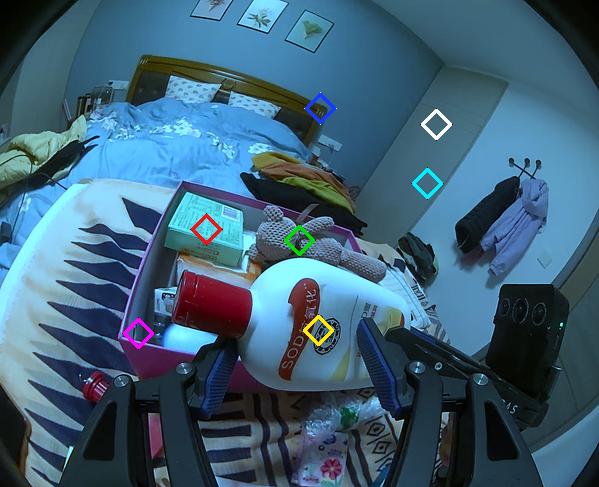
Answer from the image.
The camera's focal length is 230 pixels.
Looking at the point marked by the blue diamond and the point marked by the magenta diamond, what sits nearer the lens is the point marked by the magenta diamond.
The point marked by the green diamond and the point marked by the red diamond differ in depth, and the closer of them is the point marked by the red diamond.
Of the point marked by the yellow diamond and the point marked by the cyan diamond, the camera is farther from the point marked by the cyan diamond.
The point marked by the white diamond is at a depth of 161.2 cm.
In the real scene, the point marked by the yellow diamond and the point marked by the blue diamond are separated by 219.2 cm, point to point.
